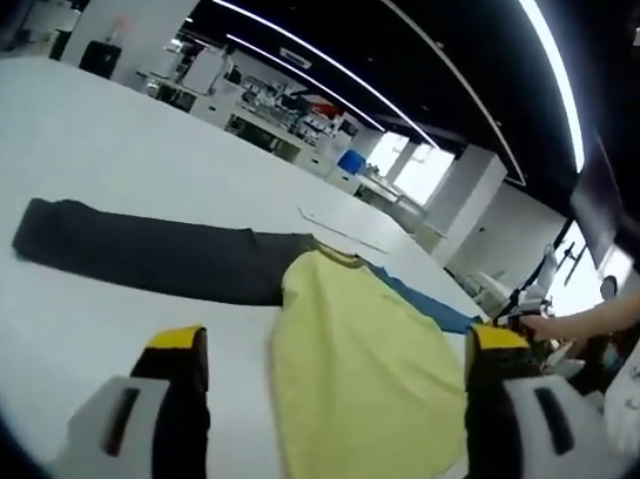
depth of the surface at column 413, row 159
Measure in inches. 227.1 inches.
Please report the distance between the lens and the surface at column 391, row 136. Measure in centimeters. 586.5 centimeters.
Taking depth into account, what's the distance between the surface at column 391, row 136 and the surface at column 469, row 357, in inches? 261.2 inches.
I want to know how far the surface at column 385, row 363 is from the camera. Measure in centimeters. 27.0 centimeters.
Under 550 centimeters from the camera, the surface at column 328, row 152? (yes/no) Yes.
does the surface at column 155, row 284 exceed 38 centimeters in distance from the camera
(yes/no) No.
